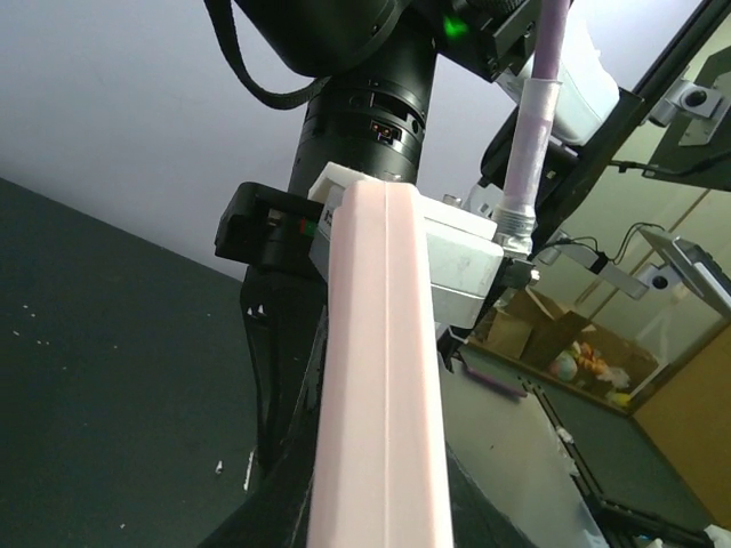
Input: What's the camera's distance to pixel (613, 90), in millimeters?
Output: I'd say 359 millimeters.
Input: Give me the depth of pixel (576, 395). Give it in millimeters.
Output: About 3226 millimeters.
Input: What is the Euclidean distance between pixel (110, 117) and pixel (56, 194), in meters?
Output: 0.156 meters
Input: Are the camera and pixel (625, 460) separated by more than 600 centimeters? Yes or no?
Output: no
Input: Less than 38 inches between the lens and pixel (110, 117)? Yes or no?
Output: yes
